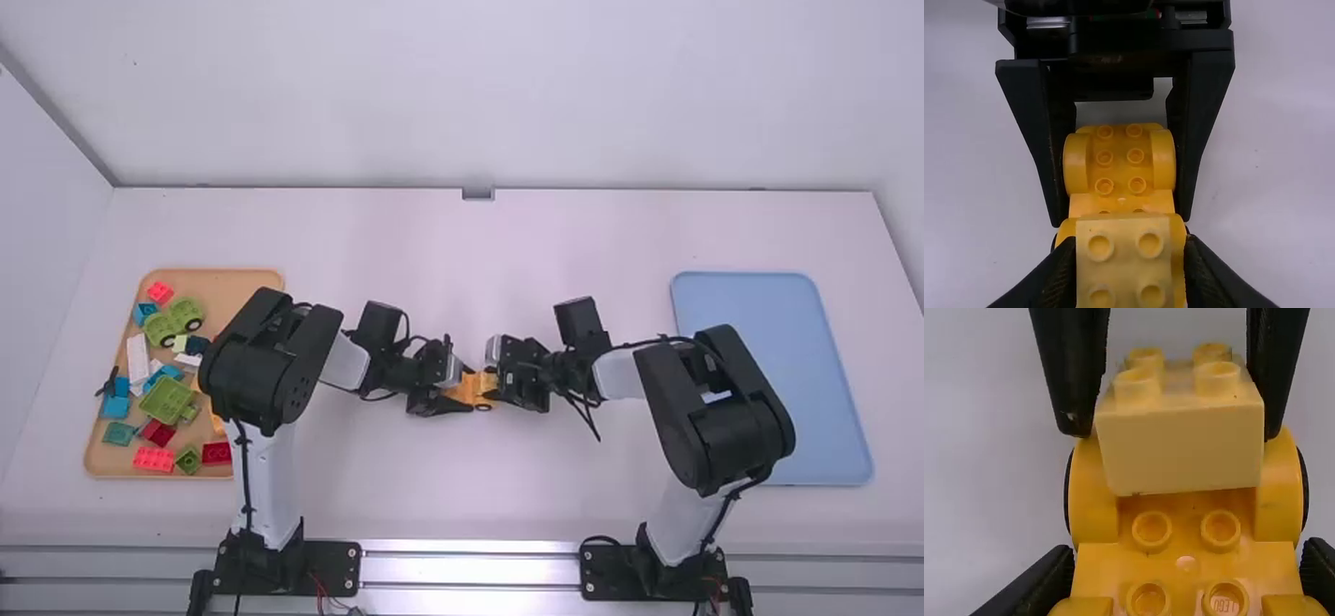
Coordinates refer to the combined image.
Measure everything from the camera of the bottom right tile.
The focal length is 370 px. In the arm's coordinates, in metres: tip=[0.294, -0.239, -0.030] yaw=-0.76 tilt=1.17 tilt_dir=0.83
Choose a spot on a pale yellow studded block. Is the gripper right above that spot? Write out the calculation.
Pale yellow studded block: pixel (1182, 441)
Spot straight below the gripper: (1186, 563)
Offset right in the image ≈ 0.001 m
Offset up in the image ≈ 0.012 m
Image right, in the arm's axes = (cos(yaw), sin(yaw)) = (cos(-0.76), sin(-0.76)) = (0.725, -0.689)
Image up, in the arm's axes = (-sin(yaw), cos(yaw)) = (0.689, 0.725)
Move = offset right · image right + offset up · image up = 0.001 · (0.725, -0.689) + 0.012 · (0.689, 0.725) = (0.009, 0.008) m
Target = tip + move = (0.294, -0.239) + (0.009, 0.008) = (0.303, -0.231) m
Length of the move = √(0.009² + 0.008²) = 0.012 m
Lined up (within 0.02 m)? 0.012 < 0.02, so yes
